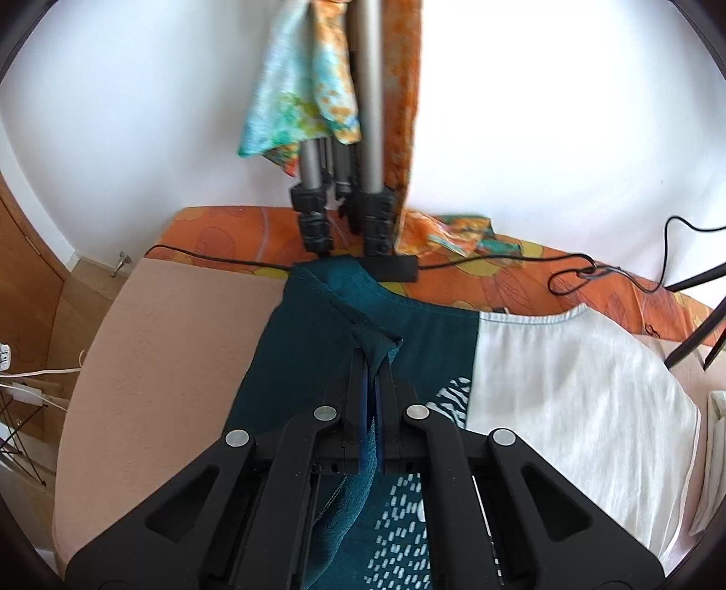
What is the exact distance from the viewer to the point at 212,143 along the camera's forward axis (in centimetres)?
24.3

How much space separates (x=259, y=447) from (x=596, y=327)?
0.814ft

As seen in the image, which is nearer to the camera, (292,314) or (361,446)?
(361,446)

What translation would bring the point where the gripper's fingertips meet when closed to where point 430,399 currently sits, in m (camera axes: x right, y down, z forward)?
(0.042, 0.032, 0.035)

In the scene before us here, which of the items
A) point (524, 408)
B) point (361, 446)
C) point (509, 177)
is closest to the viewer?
point (361, 446)

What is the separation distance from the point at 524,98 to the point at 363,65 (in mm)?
128

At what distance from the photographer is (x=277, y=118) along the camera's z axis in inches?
5.34

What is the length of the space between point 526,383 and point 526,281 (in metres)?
0.096

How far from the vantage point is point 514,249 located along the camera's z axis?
235 millimetres

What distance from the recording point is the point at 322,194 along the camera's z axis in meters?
0.199

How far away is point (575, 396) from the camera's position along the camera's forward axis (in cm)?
14.9

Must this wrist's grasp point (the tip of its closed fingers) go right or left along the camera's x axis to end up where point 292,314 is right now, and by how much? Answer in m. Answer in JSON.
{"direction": "left", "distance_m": 0.051}

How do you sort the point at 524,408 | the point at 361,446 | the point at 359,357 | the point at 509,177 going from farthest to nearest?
the point at 509,177 > the point at 524,408 > the point at 359,357 > the point at 361,446

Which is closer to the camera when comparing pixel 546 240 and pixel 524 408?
pixel 524 408

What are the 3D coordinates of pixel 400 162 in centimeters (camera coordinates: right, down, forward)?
(2.6, -9.0, 17.8)

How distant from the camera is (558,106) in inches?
5.47

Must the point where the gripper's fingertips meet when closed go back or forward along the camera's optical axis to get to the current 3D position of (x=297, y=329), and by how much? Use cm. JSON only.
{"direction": "forward", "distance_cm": 5.9}

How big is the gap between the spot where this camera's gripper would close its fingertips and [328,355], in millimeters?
50

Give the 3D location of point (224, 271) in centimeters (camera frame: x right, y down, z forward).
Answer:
(-12.7, -1.9, 23.3)

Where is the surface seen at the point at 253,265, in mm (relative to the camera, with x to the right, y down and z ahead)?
(-103, -25, 248)

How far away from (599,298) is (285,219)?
1.102 ft

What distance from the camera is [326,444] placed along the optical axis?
0.226ft

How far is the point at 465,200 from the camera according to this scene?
0.243 m

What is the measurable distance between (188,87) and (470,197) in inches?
12.11

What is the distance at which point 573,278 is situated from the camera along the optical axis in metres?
0.214

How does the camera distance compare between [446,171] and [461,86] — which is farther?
[446,171]

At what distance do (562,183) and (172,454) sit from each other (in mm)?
388
